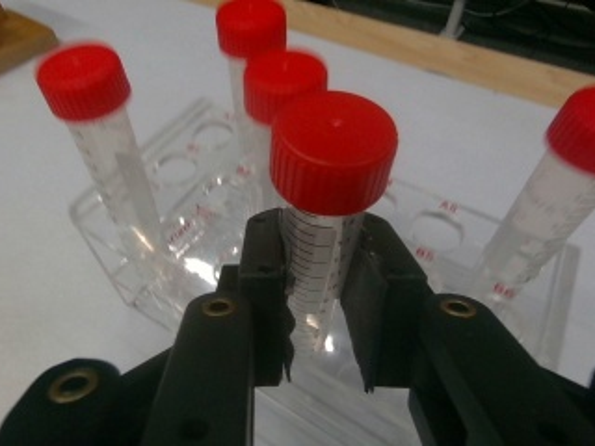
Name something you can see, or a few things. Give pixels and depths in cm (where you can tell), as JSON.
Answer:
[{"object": "clear rack", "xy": [160, 246]}, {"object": "red-capped tube", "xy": [331, 199], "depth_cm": 6.3}]

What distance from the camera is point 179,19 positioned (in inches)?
14.59

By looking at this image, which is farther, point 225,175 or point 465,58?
point 465,58

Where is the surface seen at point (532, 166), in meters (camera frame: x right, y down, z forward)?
(0.147, -0.036, 0.261)

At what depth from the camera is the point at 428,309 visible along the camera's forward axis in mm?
71

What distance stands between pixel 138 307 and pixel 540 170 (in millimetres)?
173

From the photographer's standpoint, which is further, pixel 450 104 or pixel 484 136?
pixel 450 104

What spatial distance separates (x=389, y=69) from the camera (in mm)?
326

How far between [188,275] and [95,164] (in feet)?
0.14

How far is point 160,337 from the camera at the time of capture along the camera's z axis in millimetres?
185

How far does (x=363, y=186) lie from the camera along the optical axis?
0.203ft

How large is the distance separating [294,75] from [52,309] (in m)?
0.17

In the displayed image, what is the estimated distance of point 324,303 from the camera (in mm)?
94

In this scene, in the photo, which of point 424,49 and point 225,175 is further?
point 424,49

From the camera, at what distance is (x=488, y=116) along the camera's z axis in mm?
291

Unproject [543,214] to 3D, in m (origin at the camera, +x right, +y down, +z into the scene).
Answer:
(0.064, -0.002, 0.108)

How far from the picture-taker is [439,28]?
63.60 inches

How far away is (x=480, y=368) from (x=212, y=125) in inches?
5.62
